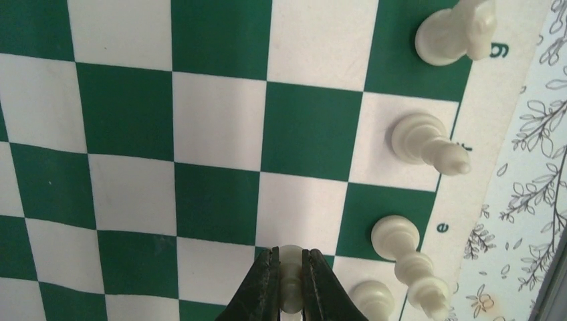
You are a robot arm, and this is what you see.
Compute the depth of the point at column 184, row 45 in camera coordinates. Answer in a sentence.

Seen from the camera, the point at column 184, row 45 lies at a depth of 108 mm.

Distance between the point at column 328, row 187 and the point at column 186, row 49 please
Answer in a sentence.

As the crow flies, the point at column 328, row 187 to the point at column 186, row 49 is 78 mm.

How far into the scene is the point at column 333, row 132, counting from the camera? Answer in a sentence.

Looking through the camera, the point at column 333, row 132 is about 115 mm away.

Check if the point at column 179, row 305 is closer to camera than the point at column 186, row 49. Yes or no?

No.

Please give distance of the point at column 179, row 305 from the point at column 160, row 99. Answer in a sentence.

Going straight from the point at column 179, row 305 to the point at column 160, row 99 covers 104 mm.

